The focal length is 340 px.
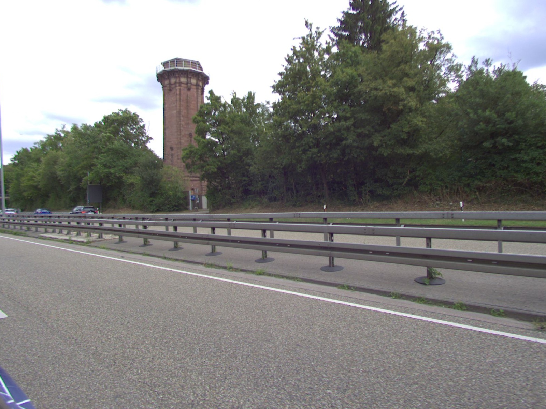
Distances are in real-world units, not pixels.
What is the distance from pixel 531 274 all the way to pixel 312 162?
20749mm

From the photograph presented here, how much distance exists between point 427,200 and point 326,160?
310 inches

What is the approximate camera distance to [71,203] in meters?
73.9

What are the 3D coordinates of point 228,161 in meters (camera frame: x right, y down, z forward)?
(-4.28, -4.07, 32.61)

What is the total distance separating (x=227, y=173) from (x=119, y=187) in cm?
2700

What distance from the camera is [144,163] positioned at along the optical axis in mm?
44470

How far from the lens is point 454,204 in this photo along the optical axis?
2153 centimetres

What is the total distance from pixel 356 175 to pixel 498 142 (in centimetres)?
983

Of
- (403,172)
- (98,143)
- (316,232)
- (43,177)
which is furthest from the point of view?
(43,177)

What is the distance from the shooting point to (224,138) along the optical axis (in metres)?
37.6

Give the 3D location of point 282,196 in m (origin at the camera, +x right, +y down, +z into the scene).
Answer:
(0.89, -0.71, 31.54)

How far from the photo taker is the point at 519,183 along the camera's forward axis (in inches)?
813

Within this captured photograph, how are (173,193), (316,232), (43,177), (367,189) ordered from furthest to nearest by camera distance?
(43,177) > (173,193) > (367,189) > (316,232)

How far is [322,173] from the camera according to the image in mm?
27158

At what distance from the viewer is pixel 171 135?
54.6m

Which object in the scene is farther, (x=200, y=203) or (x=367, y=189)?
(x=200, y=203)

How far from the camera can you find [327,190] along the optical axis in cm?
2719

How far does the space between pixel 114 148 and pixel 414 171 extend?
146 feet

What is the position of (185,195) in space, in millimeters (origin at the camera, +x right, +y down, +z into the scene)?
(-12076, -1190, 46787)

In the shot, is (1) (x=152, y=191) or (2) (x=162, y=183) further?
(2) (x=162, y=183)

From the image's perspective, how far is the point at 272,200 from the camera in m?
32.0

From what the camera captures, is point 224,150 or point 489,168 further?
point 224,150

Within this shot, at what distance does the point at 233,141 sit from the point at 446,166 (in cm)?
2078
